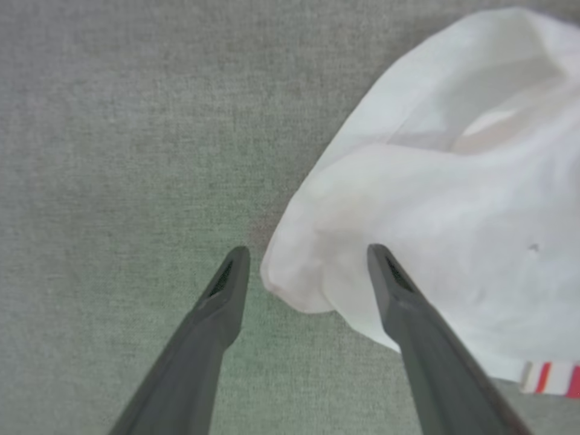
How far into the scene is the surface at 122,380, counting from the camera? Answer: 0.161 m
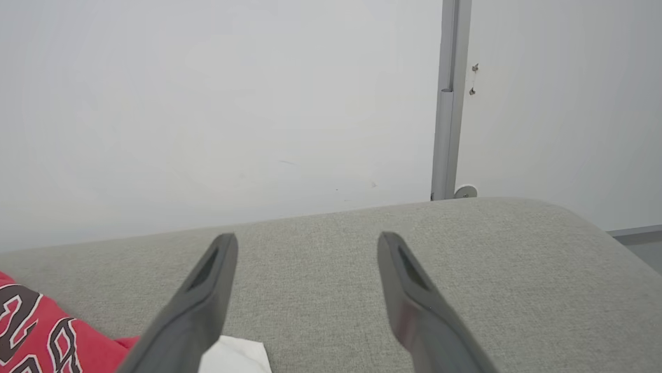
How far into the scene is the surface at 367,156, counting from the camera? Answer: 0.595 m
